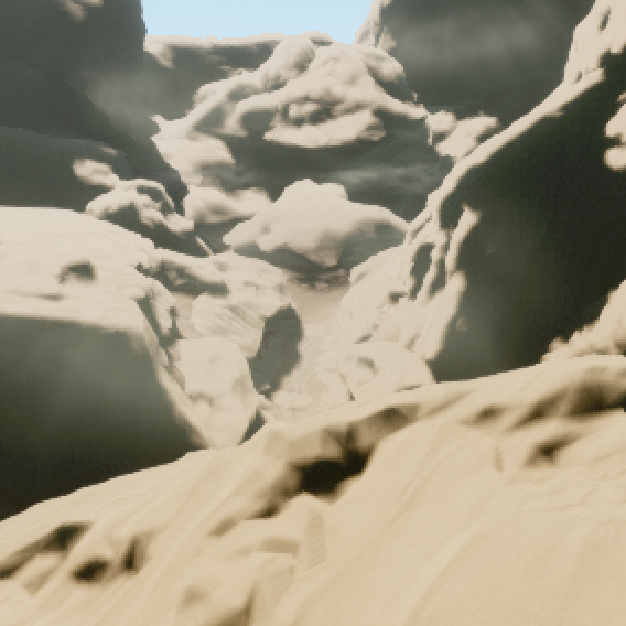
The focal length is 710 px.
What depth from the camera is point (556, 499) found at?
28.8 feet

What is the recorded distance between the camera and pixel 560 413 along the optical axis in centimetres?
1062

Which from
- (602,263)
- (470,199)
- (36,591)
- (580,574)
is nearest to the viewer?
(580,574)

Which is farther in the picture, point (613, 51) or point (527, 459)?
point (613, 51)

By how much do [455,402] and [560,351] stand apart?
22.6 m

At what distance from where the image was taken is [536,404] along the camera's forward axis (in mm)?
10775

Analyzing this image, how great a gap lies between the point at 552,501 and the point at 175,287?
154 ft

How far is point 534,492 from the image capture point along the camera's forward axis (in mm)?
9178

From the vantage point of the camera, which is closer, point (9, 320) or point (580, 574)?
point (580, 574)

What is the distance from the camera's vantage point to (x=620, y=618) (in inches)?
258

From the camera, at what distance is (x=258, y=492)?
10.6 meters

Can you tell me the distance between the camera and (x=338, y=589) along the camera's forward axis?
8.84m

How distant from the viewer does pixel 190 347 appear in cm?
4406

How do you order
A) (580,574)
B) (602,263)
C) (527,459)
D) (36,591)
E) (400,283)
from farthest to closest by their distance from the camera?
(400,283), (602,263), (36,591), (527,459), (580,574)

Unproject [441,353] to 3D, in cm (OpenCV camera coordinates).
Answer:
(722, 226, 3866)

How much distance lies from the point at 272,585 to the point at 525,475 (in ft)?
12.5

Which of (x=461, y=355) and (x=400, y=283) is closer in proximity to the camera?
(x=461, y=355)

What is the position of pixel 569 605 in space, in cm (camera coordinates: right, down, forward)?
(258, 292, 693)

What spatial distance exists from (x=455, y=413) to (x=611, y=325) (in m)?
21.3

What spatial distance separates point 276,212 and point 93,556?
221 ft

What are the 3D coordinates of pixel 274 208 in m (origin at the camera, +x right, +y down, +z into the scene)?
(-4.04, -11.57, 78.24)

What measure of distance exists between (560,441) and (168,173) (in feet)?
236

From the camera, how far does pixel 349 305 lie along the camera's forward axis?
53.9 m
